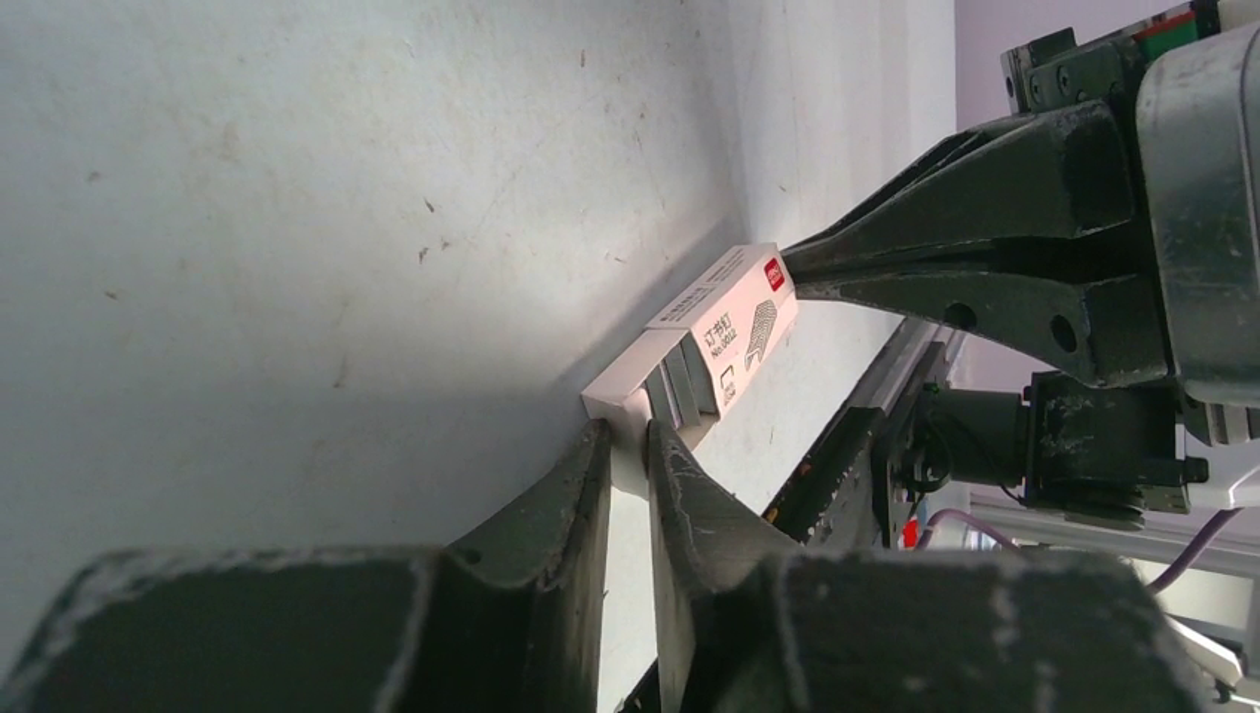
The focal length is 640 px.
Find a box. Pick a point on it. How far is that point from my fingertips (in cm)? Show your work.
Where the fingertips would meet: pixel (626, 435), depth ≈ 14.9 cm
Box: pixel (675, 379), depth ≈ 15.7 cm
Ahead = object depth - fingertip depth = 15.7 - 14.9 = 0.8 cm
Right of the fingertips ≈ 1.2 cm
Down from the fingertips ≈ -1.3 cm
Distance = √(ahead² + right² + down²) = √(0.8² + 1.2² + (-1.3)²) = 1.9 cm
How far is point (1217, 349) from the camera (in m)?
0.073
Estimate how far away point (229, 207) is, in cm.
8.5
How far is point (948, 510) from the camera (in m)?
0.526
